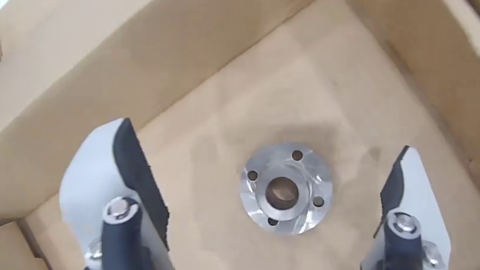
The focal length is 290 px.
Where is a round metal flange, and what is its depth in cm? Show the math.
Pixel: (285, 194)
Endpoints: (240, 188), (332, 188)
Apparent span = 332 - 240 = 92 px
Physical span ~ 5.6 cm
Depth = focal length * physical span / apparent span = 290 * 5.6 / 92 = 17.7 cm
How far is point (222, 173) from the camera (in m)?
0.187
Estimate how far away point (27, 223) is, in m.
0.217
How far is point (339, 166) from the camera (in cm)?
17.2
